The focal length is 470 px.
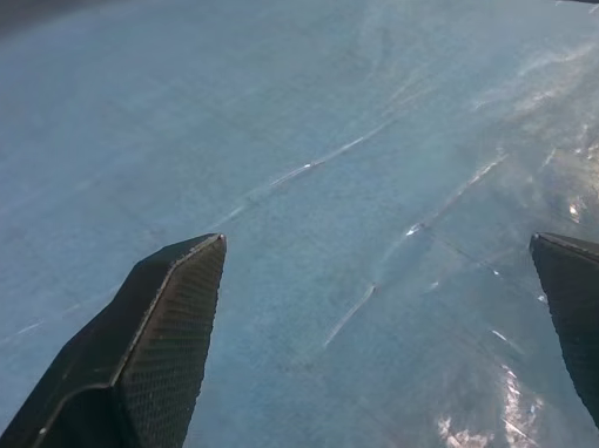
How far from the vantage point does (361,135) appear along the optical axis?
0.238 metres

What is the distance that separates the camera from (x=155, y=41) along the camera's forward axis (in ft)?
1.051

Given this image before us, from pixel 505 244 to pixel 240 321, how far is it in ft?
0.363

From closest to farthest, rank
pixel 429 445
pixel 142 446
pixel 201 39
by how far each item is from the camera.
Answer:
pixel 142 446 → pixel 429 445 → pixel 201 39

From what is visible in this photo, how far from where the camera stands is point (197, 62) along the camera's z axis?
0.298 m

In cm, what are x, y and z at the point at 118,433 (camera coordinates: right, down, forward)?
(-2.4, 2.8, 6.3)

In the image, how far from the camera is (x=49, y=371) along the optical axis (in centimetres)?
6.4

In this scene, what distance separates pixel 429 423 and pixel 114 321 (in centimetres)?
10.8

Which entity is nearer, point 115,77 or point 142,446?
point 142,446

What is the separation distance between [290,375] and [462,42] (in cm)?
25.8

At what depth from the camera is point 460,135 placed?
0.235 meters

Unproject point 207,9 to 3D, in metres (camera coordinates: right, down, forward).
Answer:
(-0.071, -0.166, 0.353)

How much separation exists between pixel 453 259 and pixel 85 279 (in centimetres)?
14.6

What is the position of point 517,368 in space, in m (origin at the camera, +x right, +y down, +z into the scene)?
(0.072, 0.048, 0.150)

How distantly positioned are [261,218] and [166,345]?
0.425 feet

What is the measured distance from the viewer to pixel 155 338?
7.1 centimetres

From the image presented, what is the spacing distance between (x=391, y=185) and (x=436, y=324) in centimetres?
7.3

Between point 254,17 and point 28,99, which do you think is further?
point 254,17

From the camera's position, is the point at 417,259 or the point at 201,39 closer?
the point at 417,259

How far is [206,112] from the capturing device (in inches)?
10.18

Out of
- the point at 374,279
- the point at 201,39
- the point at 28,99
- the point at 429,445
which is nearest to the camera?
the point at 429,445

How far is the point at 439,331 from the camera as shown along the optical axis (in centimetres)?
16.1

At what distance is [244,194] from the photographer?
0.213m
